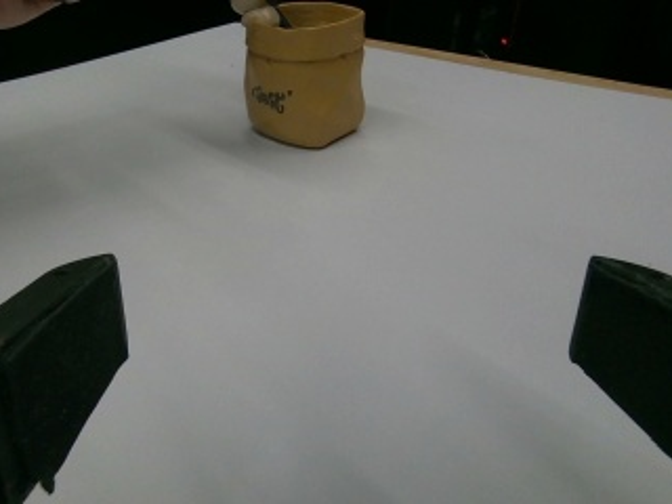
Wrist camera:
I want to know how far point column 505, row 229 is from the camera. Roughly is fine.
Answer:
Point column 505, row 229 sits about 23cm away.
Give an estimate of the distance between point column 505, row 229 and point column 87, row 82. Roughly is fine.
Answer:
Somewhere around 41cm.
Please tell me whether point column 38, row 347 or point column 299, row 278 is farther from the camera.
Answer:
Point column 299, row 278 is further away.
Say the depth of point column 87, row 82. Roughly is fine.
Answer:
Roughly 43cm from the viewpoint.
